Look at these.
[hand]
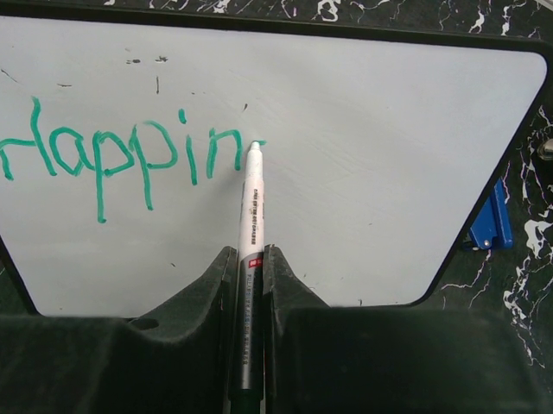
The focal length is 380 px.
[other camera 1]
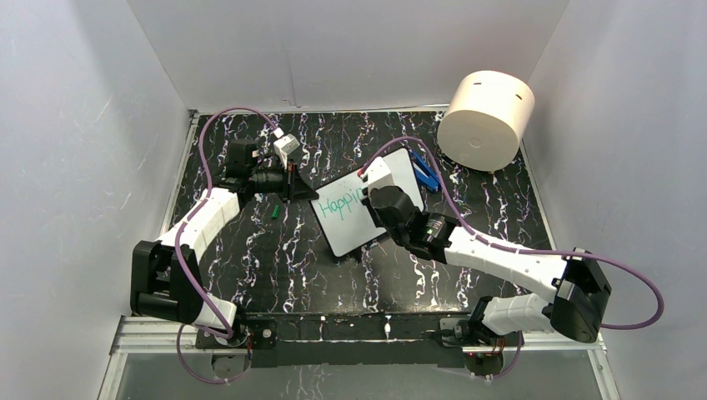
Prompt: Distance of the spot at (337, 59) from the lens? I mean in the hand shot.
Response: 6.8 inches

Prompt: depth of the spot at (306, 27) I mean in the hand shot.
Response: 6.5 inches

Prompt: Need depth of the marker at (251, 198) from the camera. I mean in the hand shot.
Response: 6.3 inches

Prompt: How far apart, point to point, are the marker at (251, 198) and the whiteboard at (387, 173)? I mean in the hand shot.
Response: 3.7 inches

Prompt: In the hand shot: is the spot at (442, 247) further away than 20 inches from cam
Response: no

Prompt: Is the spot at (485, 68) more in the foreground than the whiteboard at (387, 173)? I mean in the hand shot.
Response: yes

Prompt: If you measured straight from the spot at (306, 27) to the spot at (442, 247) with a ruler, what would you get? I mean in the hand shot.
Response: 7.1 inches

